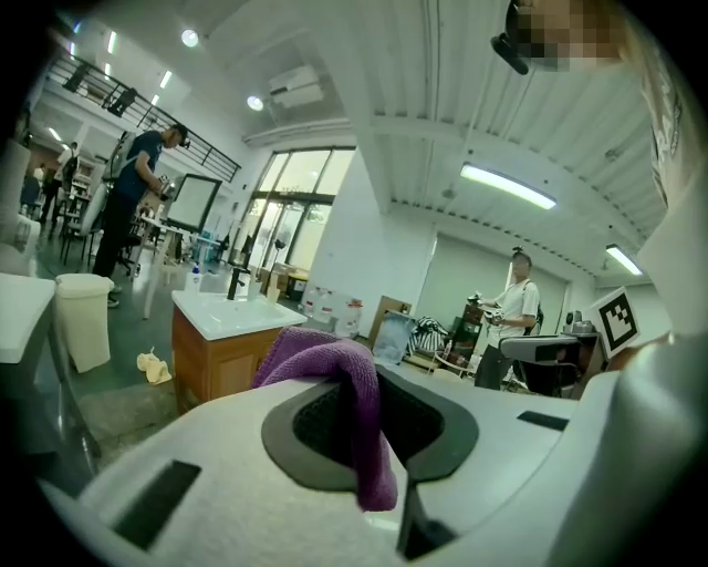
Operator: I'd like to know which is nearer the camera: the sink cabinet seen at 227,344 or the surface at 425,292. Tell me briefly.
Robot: The sink cabinet seen at 227,344 is in front.
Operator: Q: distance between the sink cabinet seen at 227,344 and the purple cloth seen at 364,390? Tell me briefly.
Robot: It's about 0.68 m.
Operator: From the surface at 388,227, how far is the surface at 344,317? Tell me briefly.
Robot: approx 2.01 m
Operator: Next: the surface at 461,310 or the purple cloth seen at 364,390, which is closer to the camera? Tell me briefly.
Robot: Going with the purple cloth seen at 364,390.
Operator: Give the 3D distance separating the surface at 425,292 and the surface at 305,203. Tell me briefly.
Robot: roughly 3.82 m
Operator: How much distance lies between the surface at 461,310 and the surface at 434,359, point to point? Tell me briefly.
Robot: Roughly 1.13 m.
